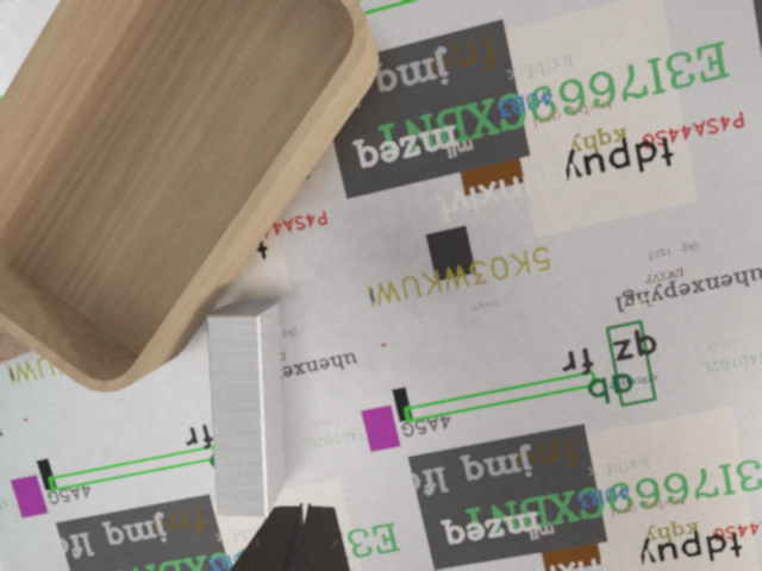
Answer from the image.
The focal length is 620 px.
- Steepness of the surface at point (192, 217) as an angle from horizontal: 0°
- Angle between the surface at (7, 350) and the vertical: 0°
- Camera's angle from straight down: 9°
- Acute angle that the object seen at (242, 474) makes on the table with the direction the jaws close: 89°
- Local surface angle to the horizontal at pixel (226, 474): 0°
